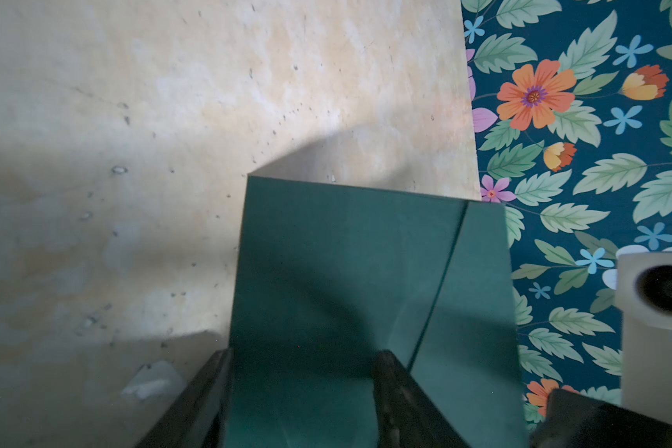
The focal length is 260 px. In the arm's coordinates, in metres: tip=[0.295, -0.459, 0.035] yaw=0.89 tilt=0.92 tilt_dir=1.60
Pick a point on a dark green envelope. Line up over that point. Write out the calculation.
Dark green envelope: at (346, 252)
Where the gripper would land: (307, 363)
Gap right in the image ≈ 0.009 m
Gap up in the image ≈ 0.038 m
Image right, in the arm's axes = (cos(yaw), sin(yaw)) = (cos(0.89), sin(0.89)) = (0.629, 0.777)
Image up, in the arm's axes = (-sin(yaw), cos(yaw)) = (-0.777, 0.629)
Move = gap right · image right + gap up · image up = 0.009 · (0.629, 0.777) + 0.038 · (-0.777, 0.629) = (-0.024, 0.031) m
New position = tip + move = (0.295, -0.459) + (-0.024, 0.031) = (0.271, -0.428) m
Length of the move = √((-0.024)² + 0.031²) = 0.039 m
Lined up to begin with (within 0.02 m)? 0.039 ≥ 0.02, so no
